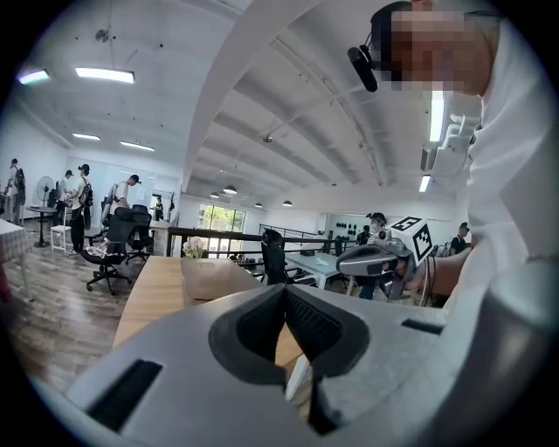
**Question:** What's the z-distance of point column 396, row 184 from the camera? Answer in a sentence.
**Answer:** It's about 4.14 m away.

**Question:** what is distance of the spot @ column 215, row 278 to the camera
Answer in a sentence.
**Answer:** The spot @ column 215, row 278 sits about 0.62 m away.

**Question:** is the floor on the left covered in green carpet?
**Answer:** No, it's grey wood-look flooring.

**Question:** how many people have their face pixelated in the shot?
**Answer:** Just one person has a pixelated face.

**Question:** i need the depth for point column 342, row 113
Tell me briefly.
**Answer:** Somewhere near 1.87 m.

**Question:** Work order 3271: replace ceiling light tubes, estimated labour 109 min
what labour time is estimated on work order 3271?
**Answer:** The estimated labour is 109 min.

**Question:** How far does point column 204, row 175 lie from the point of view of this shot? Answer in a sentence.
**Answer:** That's 5.73 m.

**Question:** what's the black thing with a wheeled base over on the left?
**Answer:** That's an office chair.

